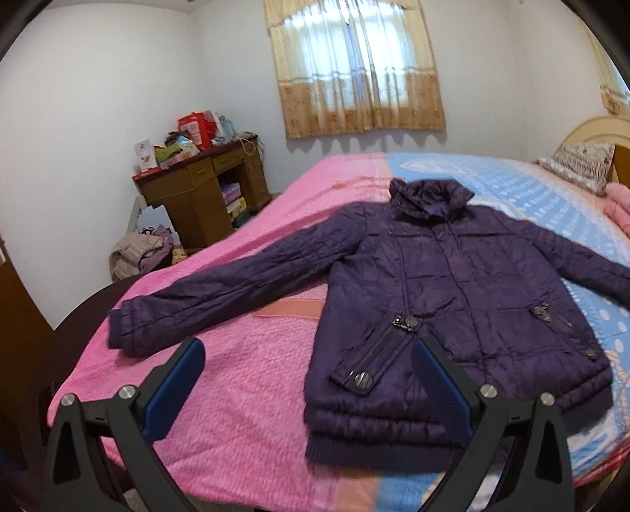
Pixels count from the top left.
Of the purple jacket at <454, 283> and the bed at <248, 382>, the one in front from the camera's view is the bed.
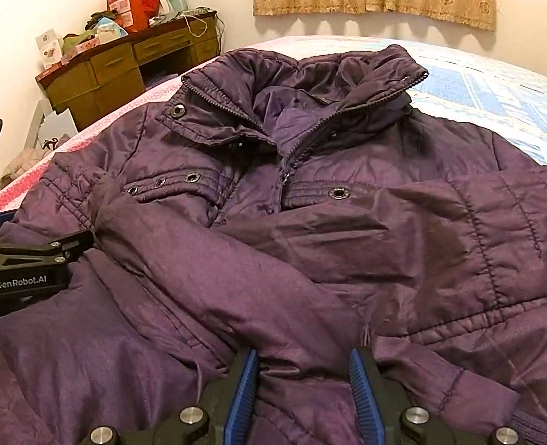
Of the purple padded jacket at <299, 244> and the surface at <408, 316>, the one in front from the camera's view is the surface at <408, 316>.
